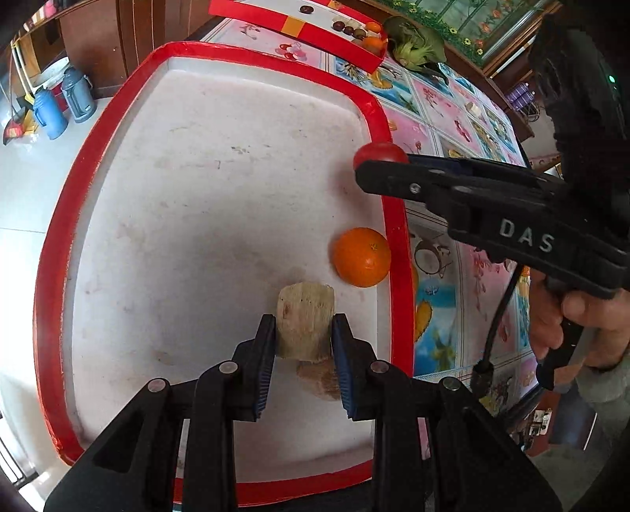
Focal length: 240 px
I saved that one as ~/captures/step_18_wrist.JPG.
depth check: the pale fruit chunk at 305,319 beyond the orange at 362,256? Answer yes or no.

No

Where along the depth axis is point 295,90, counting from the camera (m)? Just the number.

0.180

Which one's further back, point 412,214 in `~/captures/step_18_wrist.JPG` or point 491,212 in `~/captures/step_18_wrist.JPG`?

point 412,214 in `~/captures/step_18_wrist.JPG`

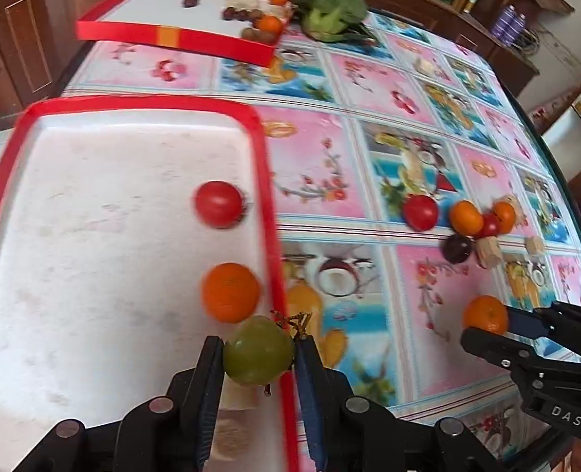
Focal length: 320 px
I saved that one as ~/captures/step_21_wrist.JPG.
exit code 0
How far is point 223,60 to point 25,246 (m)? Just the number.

0.286

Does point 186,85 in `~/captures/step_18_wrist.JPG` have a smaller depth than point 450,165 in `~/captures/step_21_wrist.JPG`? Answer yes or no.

Yes

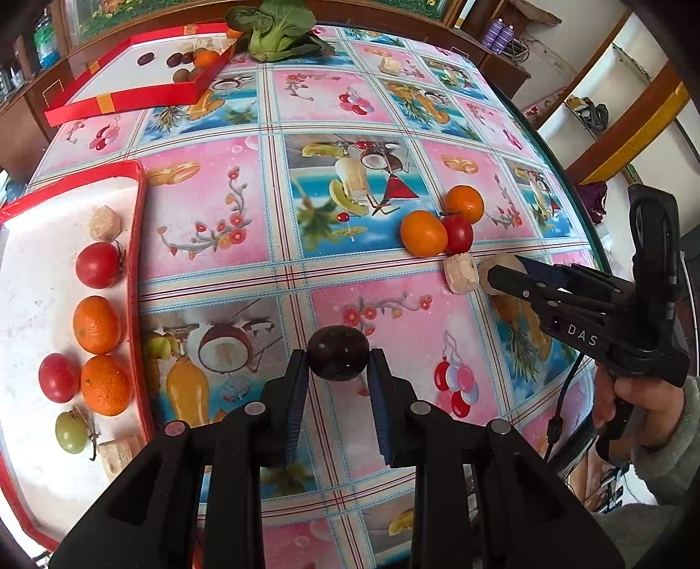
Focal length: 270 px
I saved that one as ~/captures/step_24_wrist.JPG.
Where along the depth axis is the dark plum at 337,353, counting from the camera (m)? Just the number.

0.109

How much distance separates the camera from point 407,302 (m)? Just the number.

0.183

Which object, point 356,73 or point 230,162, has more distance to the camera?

point 356,73

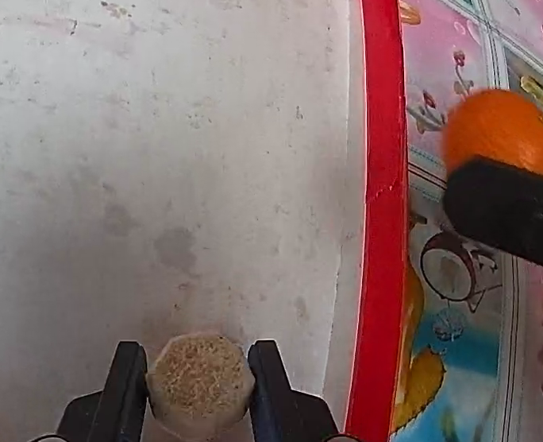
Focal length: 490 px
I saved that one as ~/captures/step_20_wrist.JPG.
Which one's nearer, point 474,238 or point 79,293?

point 474,238

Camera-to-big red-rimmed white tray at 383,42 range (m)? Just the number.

0.203

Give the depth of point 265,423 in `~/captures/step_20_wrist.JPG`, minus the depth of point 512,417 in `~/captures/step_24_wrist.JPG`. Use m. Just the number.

-0.077

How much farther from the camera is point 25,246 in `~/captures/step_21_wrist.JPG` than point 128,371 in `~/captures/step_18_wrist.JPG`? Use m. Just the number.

0.069

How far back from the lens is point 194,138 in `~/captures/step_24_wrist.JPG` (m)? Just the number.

0.195

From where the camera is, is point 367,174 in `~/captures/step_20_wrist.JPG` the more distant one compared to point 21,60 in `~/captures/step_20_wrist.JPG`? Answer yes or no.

Yes

